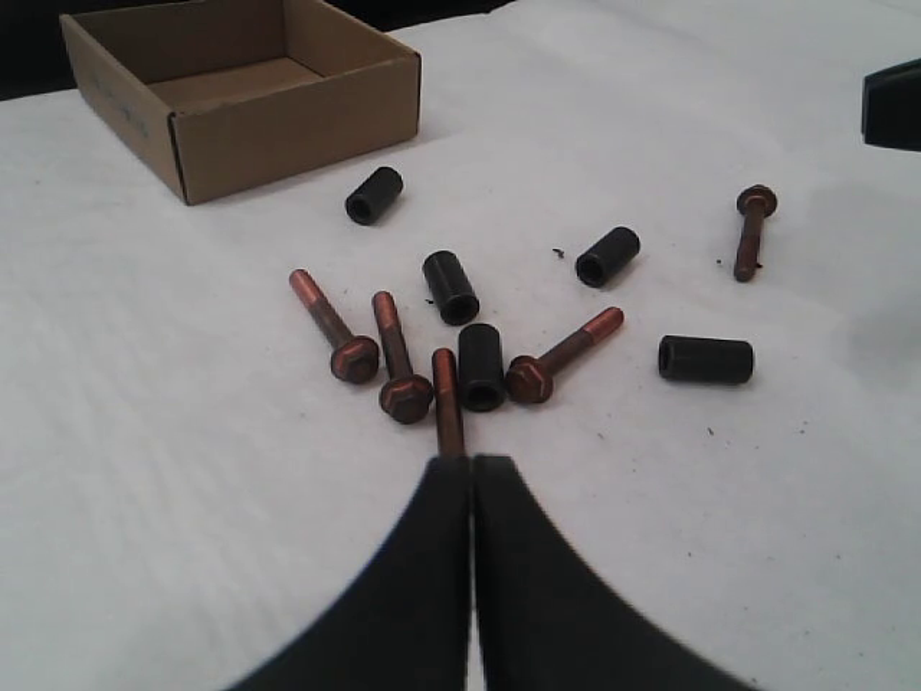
**Question:** is the sleeve over 30 millimeters wide
**Answer:** no

**Question:** how far away is the sleeve from the camera in this shot
Report lengths in mm.
**Answer:** Its depth is about 266 millimeters.

